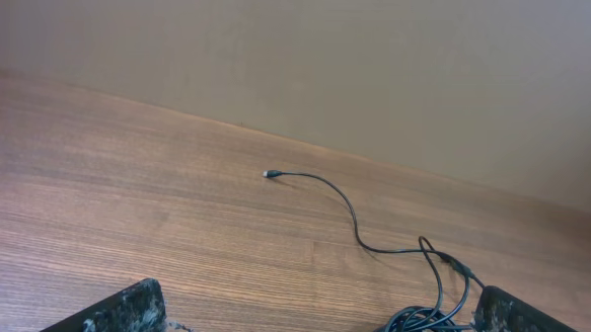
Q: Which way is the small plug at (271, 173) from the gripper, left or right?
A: Left.
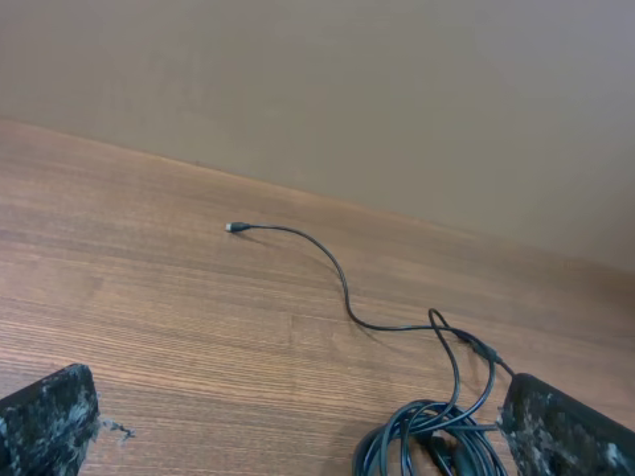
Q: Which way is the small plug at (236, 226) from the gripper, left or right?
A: Left.
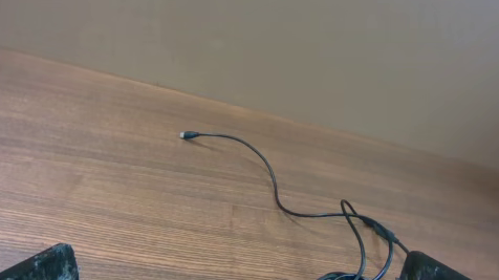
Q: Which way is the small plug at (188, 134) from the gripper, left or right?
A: Left.
